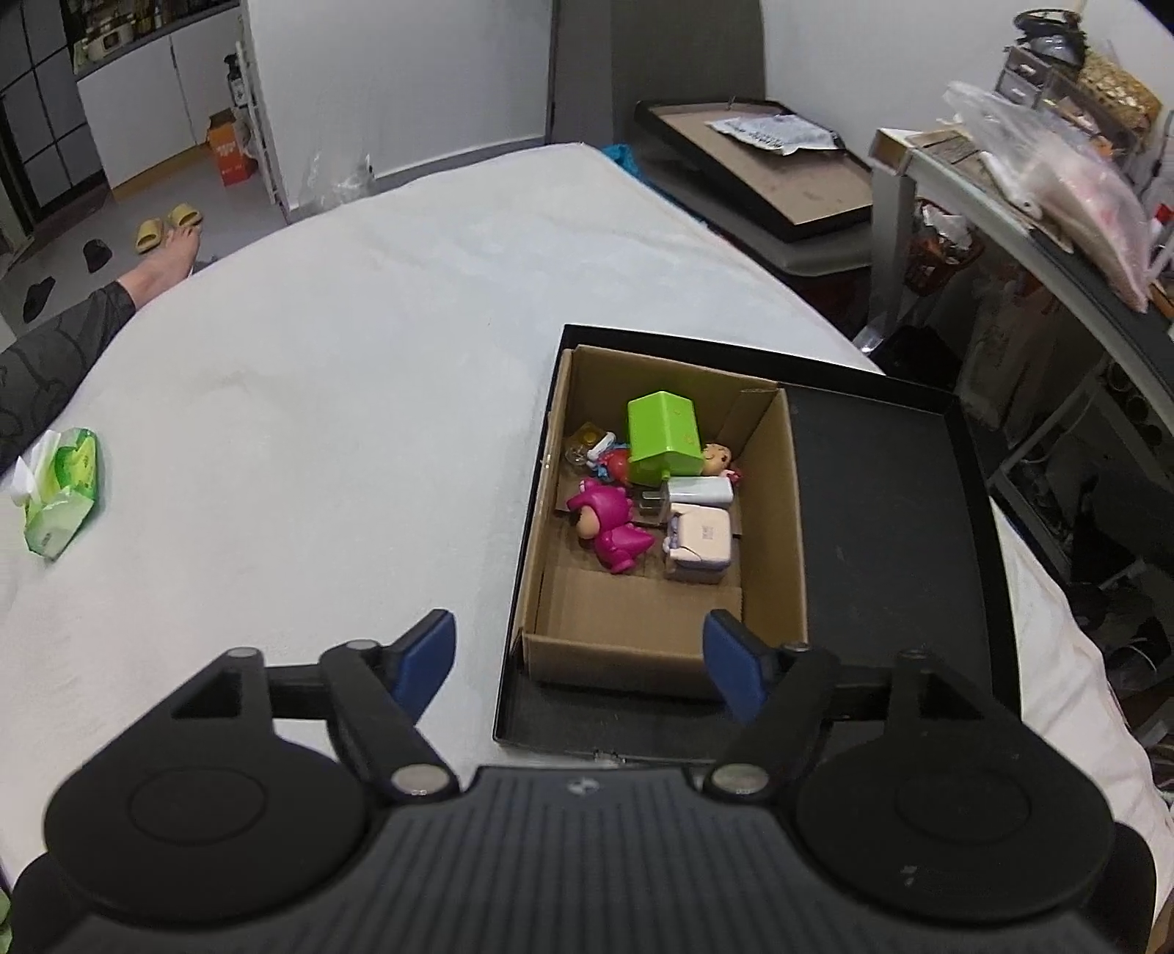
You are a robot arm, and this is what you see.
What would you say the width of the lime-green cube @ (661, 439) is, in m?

~0.047 m

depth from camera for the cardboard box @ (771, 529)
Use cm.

~33.5 cm

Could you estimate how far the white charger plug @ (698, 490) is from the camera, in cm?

~36.3 cm

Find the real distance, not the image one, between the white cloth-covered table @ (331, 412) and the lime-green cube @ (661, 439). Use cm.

~28.9 cm

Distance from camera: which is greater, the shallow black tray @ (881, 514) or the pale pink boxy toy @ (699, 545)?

the shallow black tray

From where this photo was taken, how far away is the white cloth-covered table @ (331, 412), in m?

~0.441 m

